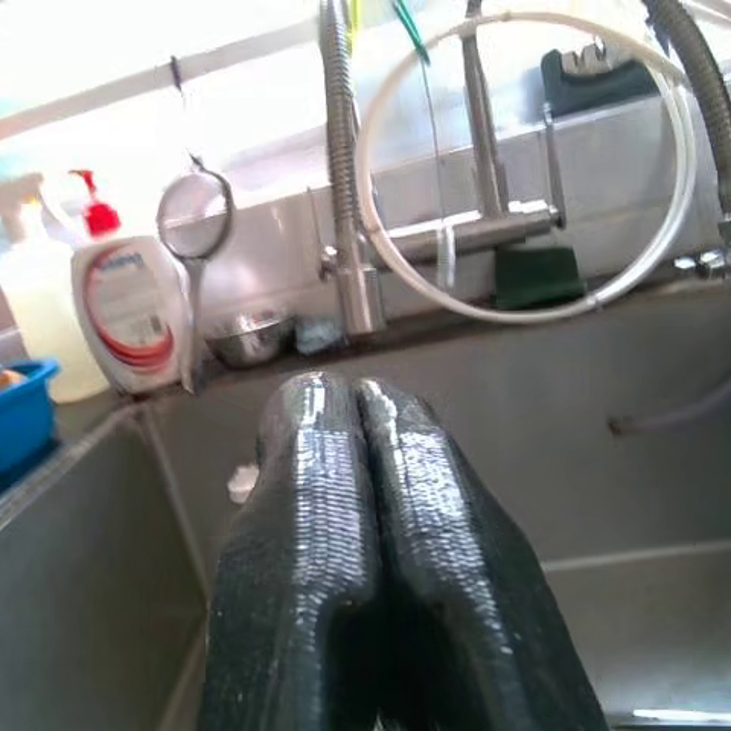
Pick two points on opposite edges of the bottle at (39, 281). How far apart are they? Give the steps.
Actual span ≈ 20.4 cm
Edge pixels: (7, 183), (79, 399)
Span in pixels = √((79 − 7)² + (399 − 183)²) = 228 px
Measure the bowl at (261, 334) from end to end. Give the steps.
Actual span ≈ 7.6 cm
Edge pixels: (213, 352), (295, 323)
Span in pixels = √((295 − 213)² + (352 − 323)²) = 87 px
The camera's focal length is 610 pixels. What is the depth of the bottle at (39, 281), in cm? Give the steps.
Depth = focal length × actual span ÷ span in pixels = 610 × 20.4 ÷ 228 = 54.6 cm
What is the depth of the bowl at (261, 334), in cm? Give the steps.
Depth = focal length × actual span ÷ span in pixels = 610 × 7.6 ÷ 87 = 53.3 cm
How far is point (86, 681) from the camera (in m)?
0.390
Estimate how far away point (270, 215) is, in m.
0.550
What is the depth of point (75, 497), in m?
0.427
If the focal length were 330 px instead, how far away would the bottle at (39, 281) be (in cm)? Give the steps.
Depth = focal length × actual span ÷ span in pixels = 330 × 20.4 ÷ 228 = 29.5 cm
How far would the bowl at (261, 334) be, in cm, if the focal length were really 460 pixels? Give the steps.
Depth = focal length × actual span ÷ span in pixels = 460 × 7.6 ÷ 87 = 40.2 cm
